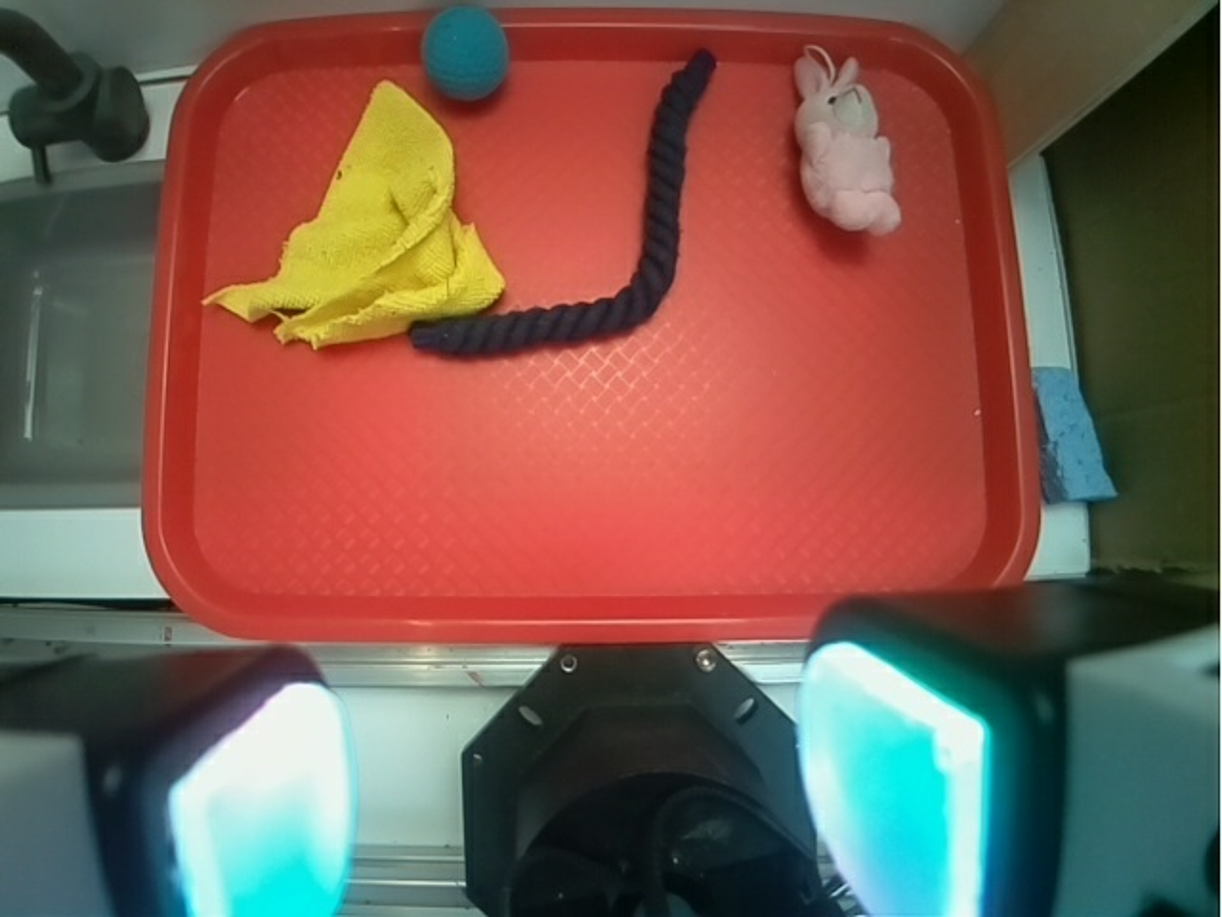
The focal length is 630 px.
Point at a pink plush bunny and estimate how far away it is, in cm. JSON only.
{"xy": [844, 144], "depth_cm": 27.6}
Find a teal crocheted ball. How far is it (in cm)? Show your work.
Location: (463, 46)
Opposite edges: (422, 53), (508, 53)
Size in the image = 508 - 422 = 86 px
True size: about 4.0 cm
Distance = focal length * true size / size in the image = 630 * 4.0 / 86 = 29.3 cm
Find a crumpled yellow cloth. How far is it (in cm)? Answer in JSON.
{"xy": [384, 237], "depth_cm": 28.1}
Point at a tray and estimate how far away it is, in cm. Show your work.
Location: (575, 497)
Opposite edges: (153, 325), (1022, 325)
Size in the image = 1022 - 153 = 869 px
True size: about 41.2 cm
Distance = focal length * true size / size in the image = 630 * 41.2 / 869 = 29.9 cm
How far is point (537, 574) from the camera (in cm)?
28.9
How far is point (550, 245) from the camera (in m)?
0.30
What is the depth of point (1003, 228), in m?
0.29
